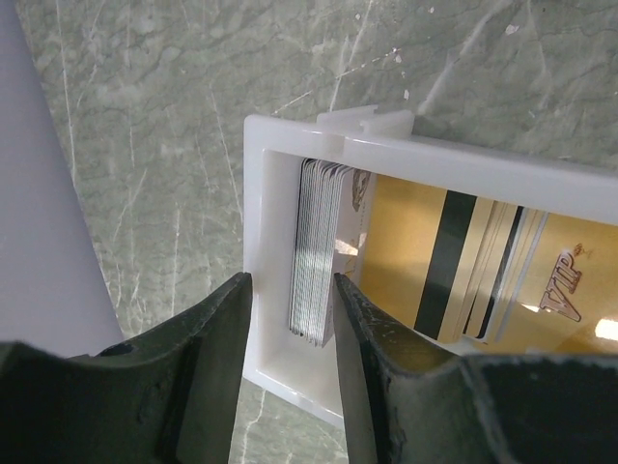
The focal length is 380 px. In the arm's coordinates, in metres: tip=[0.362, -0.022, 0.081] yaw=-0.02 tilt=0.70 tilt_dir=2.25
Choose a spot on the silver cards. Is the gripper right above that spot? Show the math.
Silver cards: pixel (313, 252)
Going straight down, the gripper lands at: (338, 259)
Error right in the picture ≈ -0.006 m
Error up in the picture ≈ 0.006 m
Picture right, in the arm's axes = (cos(yaw), sin(yaw)) = (cos(-0.02), sin(-0.02)) = (1.000, -0.020)
Picture up, in the arm's axes = (-sin(yaw), cos(yaw)) = (0.020, 1.000)
Move = error right × picture right + error up × picture up = -0.006 × (1.000, -0.020) + 0.006 × (0.020, 1.000) = (-0.006, 0.006) m
New position = tip + move = (0.362, -0.022) + (-0.006, 0.006) = (0.356, -0.016) m
Distance to move = √((-0.006)² + 0.006²) = 0.008 m
Lined up (within 0.02 m)? 0.008 < 0.02, so yes
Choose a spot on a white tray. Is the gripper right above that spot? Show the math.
White tray: pixel (261, 192)
Going straight down, the gripper lands at: (338, 259)
Error right in the picture ≈ -0.016 m
Error up in the picture ≈ 0.036 m
Picture right, in the arm's axes = (cos(yaw), sin(yaw)) = (cos(-0.02), sin(-0.02)) = (1.000, -0.020)
Picture up, in the arm's axes = (-sin(yaw), cos(yaw)) = (0.020, 1.000)
Move = error right × picture right + error up × picture up = -0.016 × (1.000, -0.020) + 0.036 × (0.020, 1.000) = (-0.015, 0.036) m
New position = tip + move = (0.362, -0.022) + (-0.015, 0.036) = (0.347, 0.014) m
Distance to move = √((-0.015)² + 0.036²) = 0.039 m
Lined up (within 0.02 m)? 0.039 ≥ 0.02, so no
